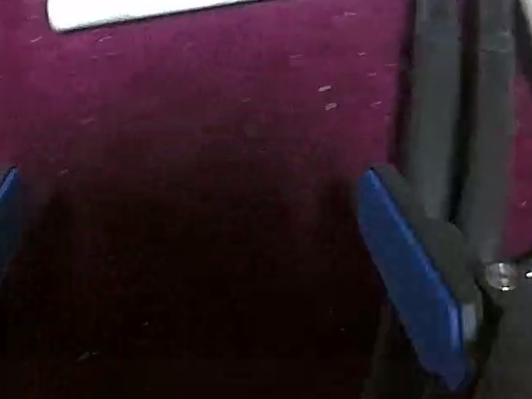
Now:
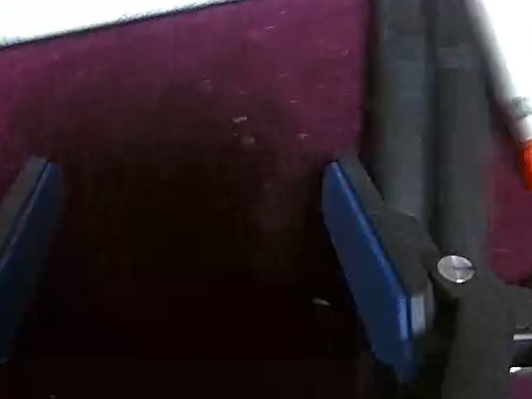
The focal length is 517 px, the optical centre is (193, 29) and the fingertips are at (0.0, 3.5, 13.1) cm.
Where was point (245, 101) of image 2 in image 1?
[329, 74]
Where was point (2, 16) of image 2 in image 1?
out of view
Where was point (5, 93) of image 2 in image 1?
[116, 62]
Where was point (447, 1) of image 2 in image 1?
out of view
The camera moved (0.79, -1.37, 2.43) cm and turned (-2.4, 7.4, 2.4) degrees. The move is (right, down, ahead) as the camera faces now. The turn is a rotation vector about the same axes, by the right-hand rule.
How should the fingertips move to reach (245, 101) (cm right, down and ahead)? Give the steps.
Same point in image 1: (329, 74)
Lens distortion: small
Without the rotation = (329, 74) rotated by (2.4, -7.4, -2.4) degrees = (261, 47)
Disparity in y = 47 - 101 = -54 px
Pixels from centre = 47 - 29 = 18 px
Depth = (focal length · move down - pixels from centre · move ahead) / disparity = (517 · (-1.37) - 18 · 2.43) / (-54) = (-708.29 - 43.74) / (-54) = -752.03 / (-54) = 13.9 cm
Right of the camera = (x - centre x) · depth / focal length = (245 - 193) · 13.9 / 517 = 1.4 cm
Down from the camera = (y - centre y) · depth / focal length = (101 - 29) · 13.9 / 517 = 1.9 cm
From the fingertips = (right, down, depth) - fingertips = (1.4, 1.9, 13.9) - (0.0, 3.5, 13.1) = (1.4, -1.6, 0.8) cm
Would closing now pinch that exact spot? maybe
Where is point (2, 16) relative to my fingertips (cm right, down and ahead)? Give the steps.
Same point in image 1: out of view, so can't triangulate
Depth by eye ≈ 14.7 cm
Right of the camera ≈ -5.7 cm
Down from the camera ≈ -0.4 cm
From the fingertips = (right, down, depth) - fingertips = (-5.7, -0.4, 14.7) - (0.0, 3.5, 13.1) = (-5.7, -3.9, 1.6) cm
Would closing now pinch that exact spot? no
